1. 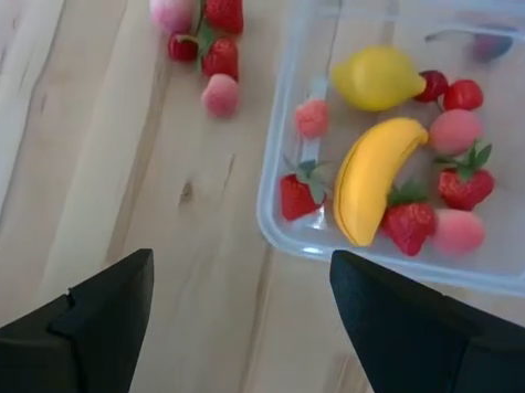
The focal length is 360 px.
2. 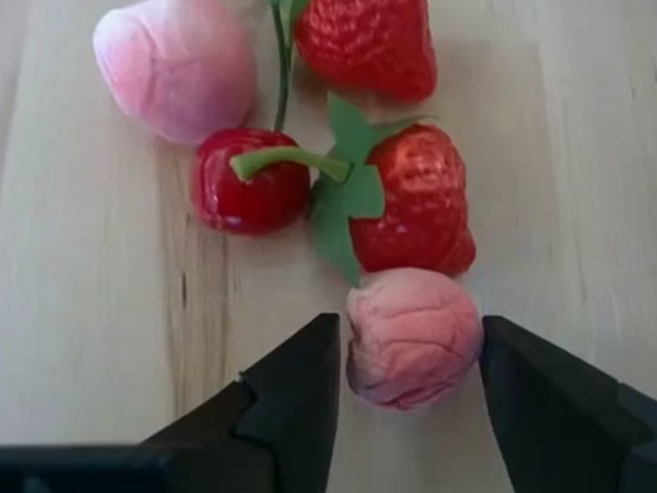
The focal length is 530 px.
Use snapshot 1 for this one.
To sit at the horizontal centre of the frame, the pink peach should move left.
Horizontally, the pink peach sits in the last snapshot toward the left.
